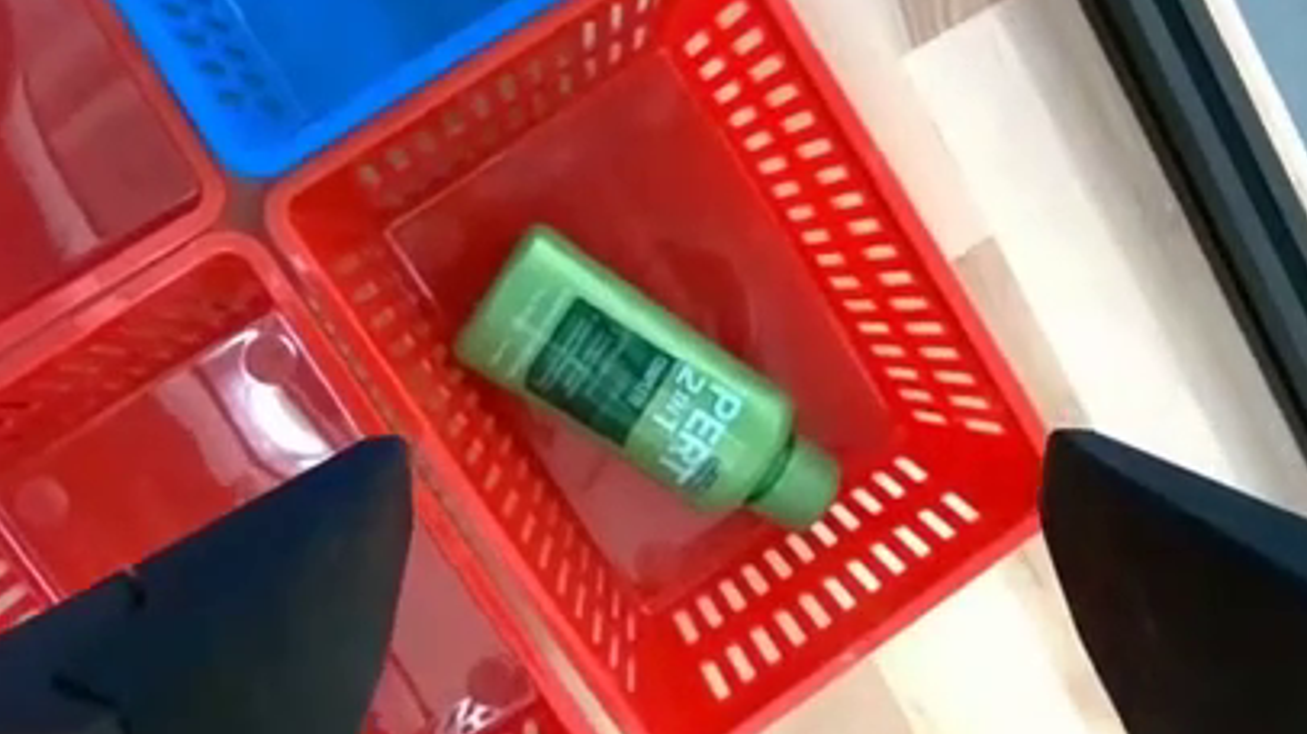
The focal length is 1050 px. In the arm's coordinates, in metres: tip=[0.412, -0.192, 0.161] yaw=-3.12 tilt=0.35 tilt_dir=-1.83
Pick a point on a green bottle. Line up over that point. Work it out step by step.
Green bottle: pixel (568, 336)
Going straight down, the gripper lands at: (636, 383)
Error right in the image ≈ -0.016 m
Error up in the image ≈ 0.011 m
Image right, in the arm's axes = (cos(yaw), sin(yaw)) = (cos(-3.12), sin(-3.12)) = (-1.000, -0.022)
Image up, in the arm's axes = (-sin(yaw), cos(yaw)) = (0.022, -1.000)
Move = error right · image right + error up · image up = -0.016 · (-1.000, -0.022) + 0.011 · (0.022, -1.000) = (0.016, -0.011) m
New position = tip + move = (0.412, -0.192) + (0.016, -0.011) = (0.428, -0.203) m
Distance to move = √(0.016² + (-0.011)²) = 0.019 m
Already lined up (within 0.02 m)? 0.019 < 0.02, so yes
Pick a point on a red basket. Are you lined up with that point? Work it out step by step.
Red basket: pixel (651, 127)
Going straight down, the gripper lands at: (636, 383)
Error right in the image ≈ 0.005 m
Error up in the image ≈ 0.064 m
Image right, in the arm's axes = (cos(yaw), sin(yaw)) = (cos(-3.12), sin(-3.12)) = (-1.000, -0.022)
Image up, in the arm's axes = (-sin(yaw), cos(yaw)) = (0.022, -1.000)
Move = error right · image right + error up · image up = 0.005 · (-1.000, -0.022) + 0.064 · (0.022, -1.000) = (-0.004, -0.064) m
New position = tip + move = (0.412, -0.192) + (-0.004, -0.064) = (0.408, -0.256) m
Distance to move = √((-0.004)² + (-0.064)²) = 0.064 m
Lined up (within 0.02 m)? 0.064 ≥ 0.02, so no
